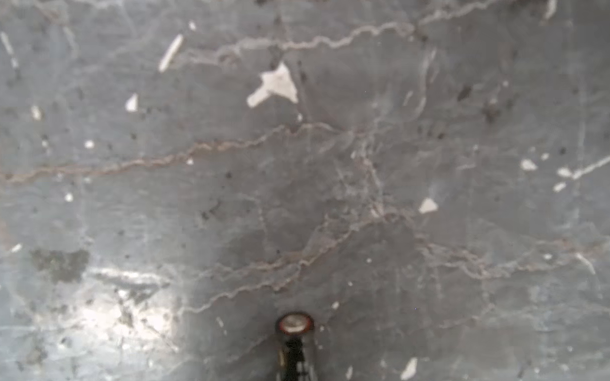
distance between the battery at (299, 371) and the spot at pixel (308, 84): 7 centimeters
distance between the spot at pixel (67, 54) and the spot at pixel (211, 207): 4 centimeters
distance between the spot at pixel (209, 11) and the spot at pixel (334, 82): 3 centimeters
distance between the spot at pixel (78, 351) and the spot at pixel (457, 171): 11 centimeters
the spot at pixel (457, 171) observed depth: 8 centimeters
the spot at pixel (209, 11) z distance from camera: 7 centimeters
